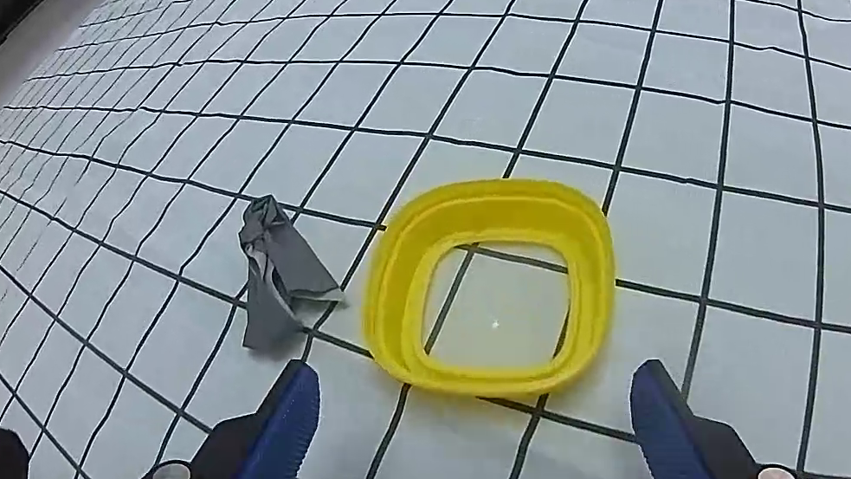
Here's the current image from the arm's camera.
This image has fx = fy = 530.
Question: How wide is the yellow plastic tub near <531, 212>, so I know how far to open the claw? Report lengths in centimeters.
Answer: 7.4

